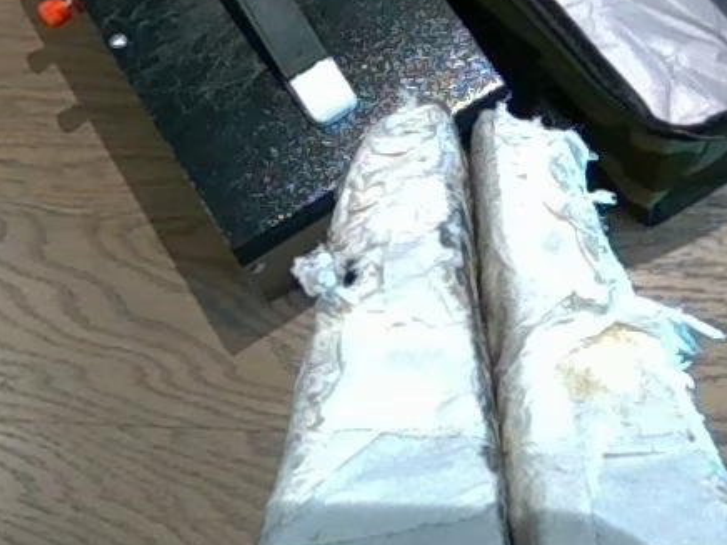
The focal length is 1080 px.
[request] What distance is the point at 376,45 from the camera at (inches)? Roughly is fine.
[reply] That's 22in.
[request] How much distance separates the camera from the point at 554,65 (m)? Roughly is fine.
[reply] Depth: 0.57m.
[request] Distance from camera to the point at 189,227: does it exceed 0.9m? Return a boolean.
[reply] False
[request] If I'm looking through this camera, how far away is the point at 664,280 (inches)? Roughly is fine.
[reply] Roughly 26in.
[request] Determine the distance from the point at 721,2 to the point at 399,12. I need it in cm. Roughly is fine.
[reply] Roughly 27cm in a straight line.
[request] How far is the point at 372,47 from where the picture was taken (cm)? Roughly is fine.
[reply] Maybe 55cm.
